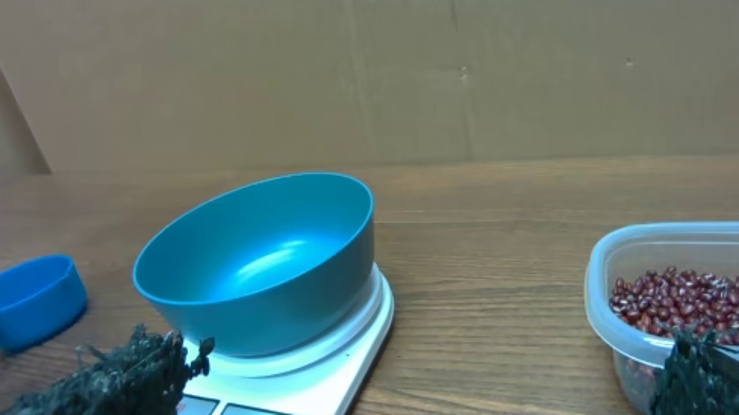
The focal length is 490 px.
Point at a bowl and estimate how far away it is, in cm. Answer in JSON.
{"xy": [253, 268], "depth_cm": 41.1}
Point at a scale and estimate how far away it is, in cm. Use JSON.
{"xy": [267, 408], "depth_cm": 30.4}
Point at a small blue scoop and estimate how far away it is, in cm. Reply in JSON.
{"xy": [24, 305], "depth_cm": 41.5}
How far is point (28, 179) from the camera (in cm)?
90.7
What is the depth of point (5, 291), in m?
0.46
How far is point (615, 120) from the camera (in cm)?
58.8
